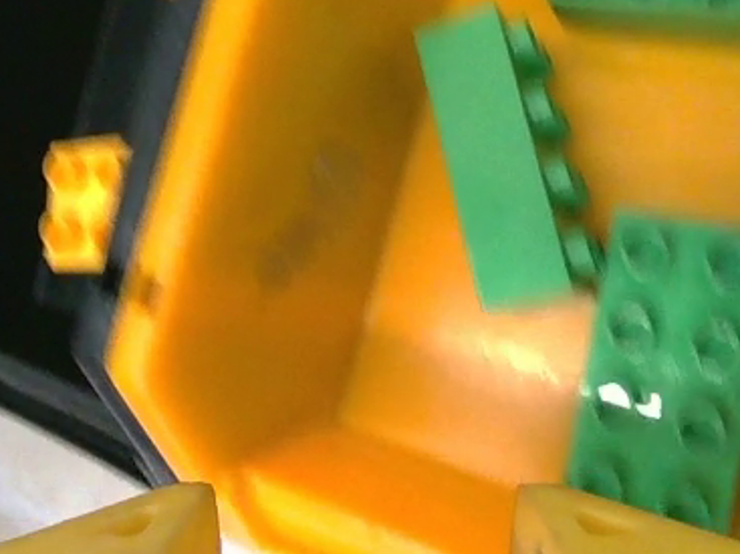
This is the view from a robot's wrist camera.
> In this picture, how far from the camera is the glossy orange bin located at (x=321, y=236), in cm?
17.7 centimetres from the camera.
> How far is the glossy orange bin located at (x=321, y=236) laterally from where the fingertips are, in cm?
0.9 centimetres to the left, approximately.
